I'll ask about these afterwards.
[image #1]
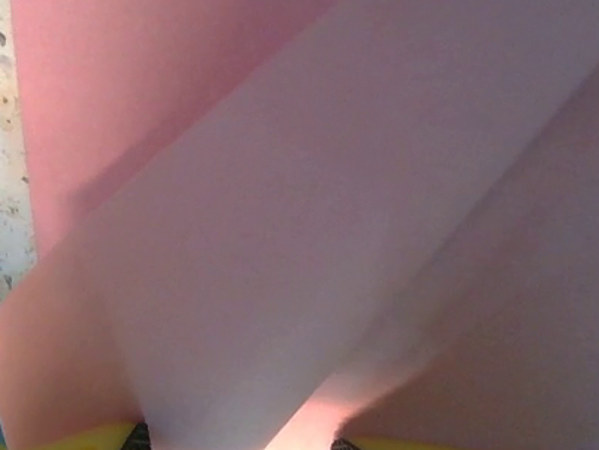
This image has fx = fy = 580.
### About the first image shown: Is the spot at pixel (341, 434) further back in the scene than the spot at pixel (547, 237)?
yes

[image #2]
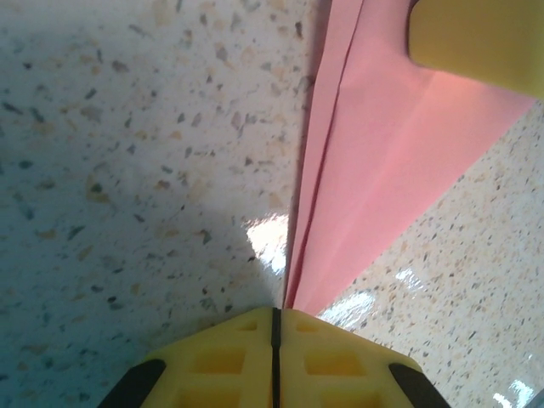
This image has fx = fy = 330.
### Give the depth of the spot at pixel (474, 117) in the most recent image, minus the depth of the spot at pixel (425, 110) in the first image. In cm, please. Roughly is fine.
5

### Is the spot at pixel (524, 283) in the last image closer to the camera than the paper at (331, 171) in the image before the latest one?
no

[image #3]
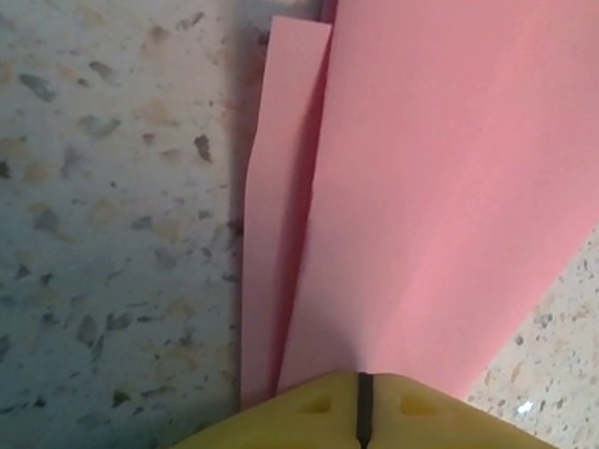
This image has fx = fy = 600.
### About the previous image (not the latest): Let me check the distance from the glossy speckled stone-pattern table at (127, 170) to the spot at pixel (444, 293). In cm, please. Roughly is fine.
13

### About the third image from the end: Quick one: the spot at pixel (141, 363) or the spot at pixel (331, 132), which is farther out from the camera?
spot at pixel (141, 363)

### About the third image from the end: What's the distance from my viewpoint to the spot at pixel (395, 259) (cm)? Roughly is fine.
7

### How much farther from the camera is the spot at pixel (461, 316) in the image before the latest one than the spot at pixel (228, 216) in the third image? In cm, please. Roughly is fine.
6

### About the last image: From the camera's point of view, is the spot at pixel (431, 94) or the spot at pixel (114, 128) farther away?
spot at pixel (431, 94)

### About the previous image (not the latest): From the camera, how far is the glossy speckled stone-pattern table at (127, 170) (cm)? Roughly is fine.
7

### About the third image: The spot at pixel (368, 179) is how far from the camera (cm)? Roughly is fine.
9

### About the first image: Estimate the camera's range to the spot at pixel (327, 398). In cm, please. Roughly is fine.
8

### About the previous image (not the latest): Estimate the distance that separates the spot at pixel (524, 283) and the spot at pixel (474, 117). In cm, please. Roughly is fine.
11

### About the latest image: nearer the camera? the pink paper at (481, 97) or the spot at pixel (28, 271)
spot at pixel (28, 271)

